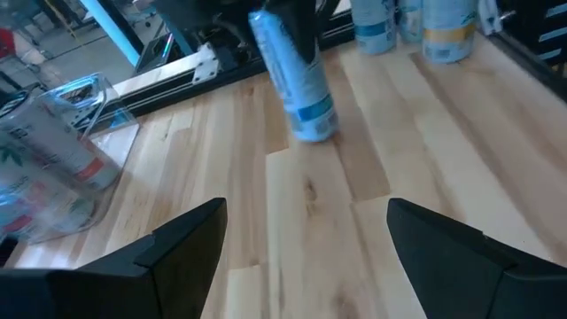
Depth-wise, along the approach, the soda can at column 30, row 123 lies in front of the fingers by 24.7 centimetres.
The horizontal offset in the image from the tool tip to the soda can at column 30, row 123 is 32.5 centimetres left.
